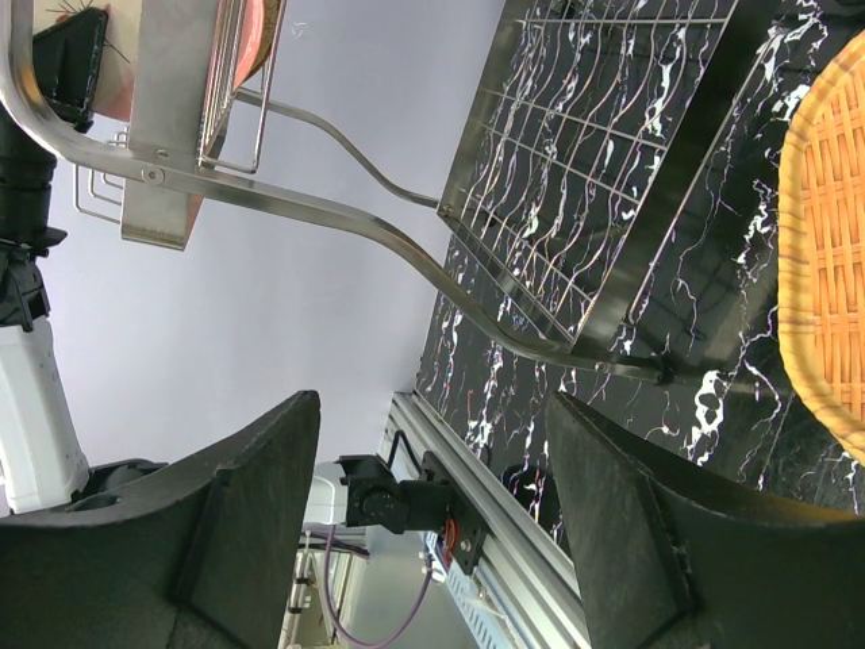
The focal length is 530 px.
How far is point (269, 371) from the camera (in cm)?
88.6
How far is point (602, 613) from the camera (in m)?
0.10
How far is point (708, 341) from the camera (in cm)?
37.0
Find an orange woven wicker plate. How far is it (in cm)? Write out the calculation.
Pixel: (821, 219)
Edges: (821, 75), (821, 421)
Apparent size = 421 − 75 = 346 px
Actual size ≈ 16.6 cm
Depth = focal length × actual size / apparent size = 530 × 16.6 / 346 = 25.4 cm
